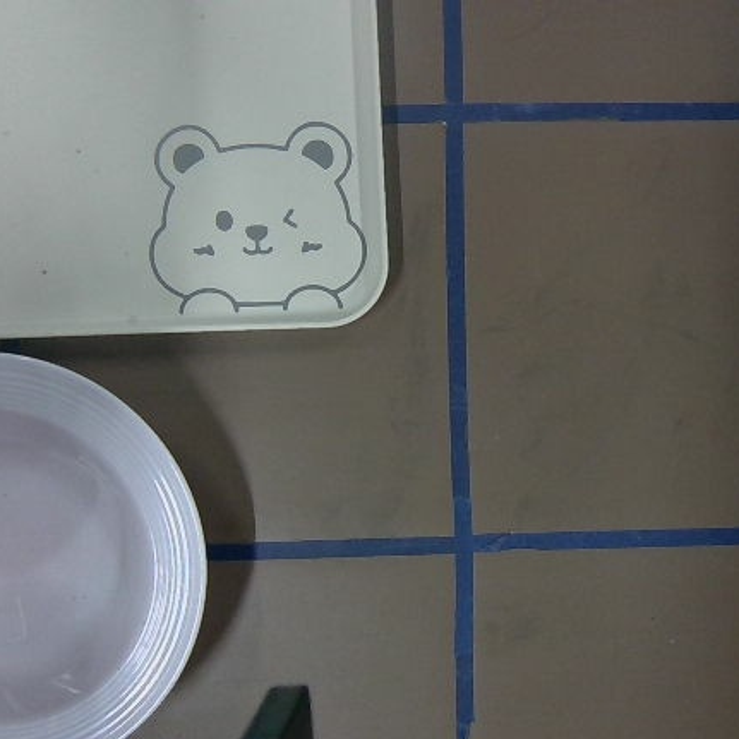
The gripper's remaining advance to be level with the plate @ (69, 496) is 0.271m.
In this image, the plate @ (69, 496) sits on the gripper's left.
